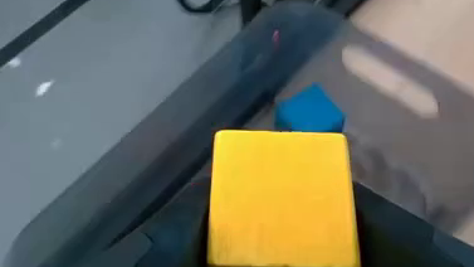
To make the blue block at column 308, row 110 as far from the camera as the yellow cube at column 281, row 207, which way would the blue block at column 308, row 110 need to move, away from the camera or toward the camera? toward the camera
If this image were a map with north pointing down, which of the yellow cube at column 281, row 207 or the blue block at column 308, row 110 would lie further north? the yellow cube
